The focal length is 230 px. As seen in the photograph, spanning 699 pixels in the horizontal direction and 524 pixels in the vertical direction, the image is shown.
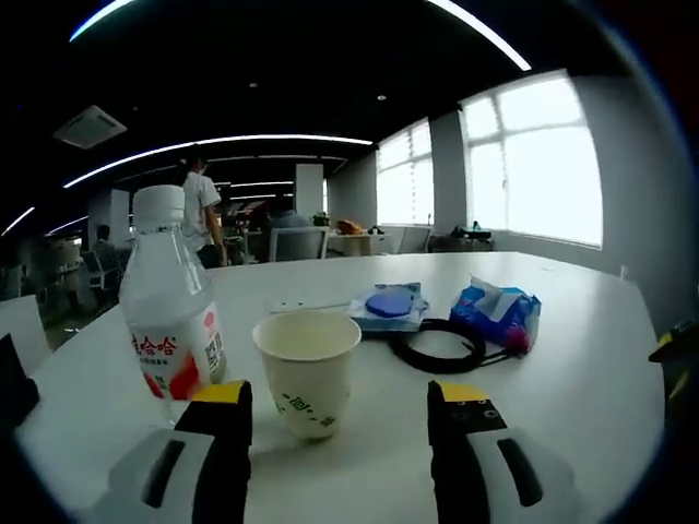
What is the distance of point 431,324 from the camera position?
1.100 feet

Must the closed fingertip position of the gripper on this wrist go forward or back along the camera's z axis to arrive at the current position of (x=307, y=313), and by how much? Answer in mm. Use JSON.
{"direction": "forward", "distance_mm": 58}

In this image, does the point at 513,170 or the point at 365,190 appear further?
the point at 365,190

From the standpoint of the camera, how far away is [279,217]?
173.2 cm

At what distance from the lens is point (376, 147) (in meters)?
5.062

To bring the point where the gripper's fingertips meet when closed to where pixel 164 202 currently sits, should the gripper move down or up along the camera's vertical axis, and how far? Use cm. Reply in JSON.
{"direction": "up", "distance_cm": 8.9}

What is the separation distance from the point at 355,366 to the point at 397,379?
2.06 inches

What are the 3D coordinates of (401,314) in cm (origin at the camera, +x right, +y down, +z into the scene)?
(8.5, 5.9, 34.8)

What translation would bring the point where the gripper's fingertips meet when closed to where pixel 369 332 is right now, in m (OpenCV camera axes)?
(0.037, 0.033, 0.213)

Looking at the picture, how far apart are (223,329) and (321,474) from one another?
29.7cm

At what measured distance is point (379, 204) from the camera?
5.198 meters

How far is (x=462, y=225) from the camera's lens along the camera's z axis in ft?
9.913

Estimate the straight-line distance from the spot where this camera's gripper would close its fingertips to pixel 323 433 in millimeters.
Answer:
73

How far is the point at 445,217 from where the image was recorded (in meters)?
3.371

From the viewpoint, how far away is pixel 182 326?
0.095 meters

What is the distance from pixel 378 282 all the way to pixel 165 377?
0.581 metres

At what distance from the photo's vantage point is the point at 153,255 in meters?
0.087

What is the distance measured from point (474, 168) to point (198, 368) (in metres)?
3.640

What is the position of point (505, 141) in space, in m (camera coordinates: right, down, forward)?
(2.015, -1.721, 2.031)

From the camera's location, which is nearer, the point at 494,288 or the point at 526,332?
the point at 526,332

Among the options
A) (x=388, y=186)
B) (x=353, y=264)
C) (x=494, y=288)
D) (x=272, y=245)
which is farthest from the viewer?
(x=388, y=186)

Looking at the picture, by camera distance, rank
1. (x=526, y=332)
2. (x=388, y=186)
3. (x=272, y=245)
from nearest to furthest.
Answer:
1. (x=526, y=332)
2. (x=272, y=245)
3. (x=388, y=186)

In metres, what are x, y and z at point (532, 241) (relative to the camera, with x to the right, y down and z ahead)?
(2.013, -0.378, 1.879)

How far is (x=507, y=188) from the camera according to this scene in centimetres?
220.7

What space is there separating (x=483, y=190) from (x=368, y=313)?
318.9 centimetres

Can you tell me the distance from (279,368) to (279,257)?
162.4 cm

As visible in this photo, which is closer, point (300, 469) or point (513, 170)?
point (300, 469)
